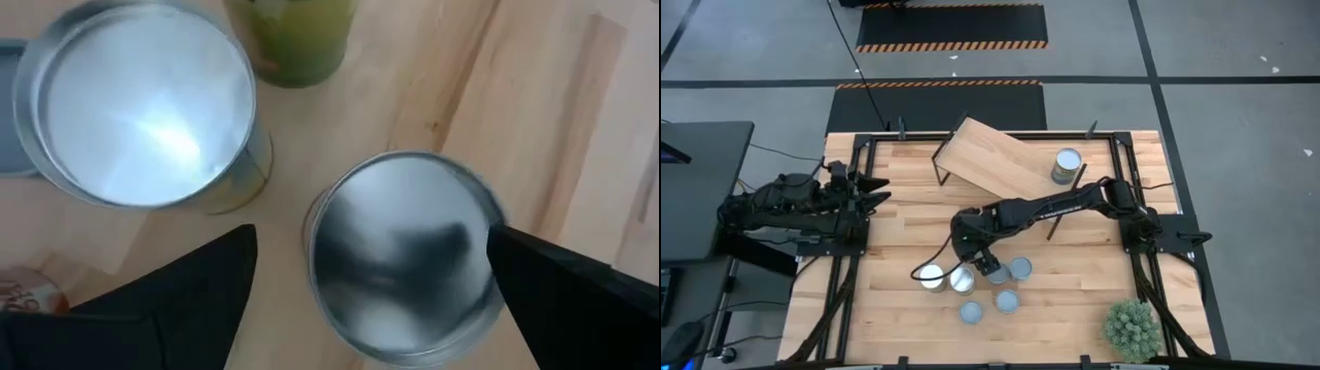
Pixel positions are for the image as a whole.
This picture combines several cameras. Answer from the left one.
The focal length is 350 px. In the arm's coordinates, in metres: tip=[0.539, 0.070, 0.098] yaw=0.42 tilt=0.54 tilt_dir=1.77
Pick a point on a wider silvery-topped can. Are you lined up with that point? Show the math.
Wider silvery-topped can: at (142, 100)
Where the gripper would land: (376, 237)
Gap right in the image ≈ -0.072 m
Gap up in the image ≈ 0.040 m
Image right, in the arm's axes = (cos(yaw), sin(yaw)) = (cos(0.42), sin(0.42)) = (0.913, 0.408)
Image up, in the arm's axes = (-sin(yaw), cos(yaw)) = (-0.408, 0.913)
Move = gap right × image right + gap up × image up = -0.072 × (0.913, 0.408) + 0.040 × (-0.408, 0.913) = (-0.082, 0.007) m
Target = tip + move = (0.539, 0.070) + (-0.082, 0.007) = (0.457, 0.077) m
Distance to move = √((-0.082)² + 0.007²) = 0.082 m
Lined up (within 0.02 m)? 0.082 ≥ 0.02, so no
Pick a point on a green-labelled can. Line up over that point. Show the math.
Green-labelled can: at (288, 24)
Where the gripper would land: (376, 237)
Gap right in the image ≈ -0.031 m
Gap up in the image ≈ 0.082 m
Image right, in the arm's axes = (cos(yaw), sin(yaw)) = (cos(0.42), sin(0.42)) = (0.913, 0.408)
Image up, in the arm's axes = (-sin(yaw), cos(yaw)) = (-0.408, 0.913)
Move = gap right × image right + gap up × image up = -0.031 × (0.913, 0.408) + 0.082 × (-0.408, 0.913) = (-0.062, 0.062) m
Target = tip + move = (0.539, 0.070) + (-0.062, 0.062) = (0.477, 0.132) m
Distance to move = √((-0.062)² + 0.062²) = 0.088 m
Lined up before the move (within 0.02 m)? 0.088 ≥ 0.02, so no
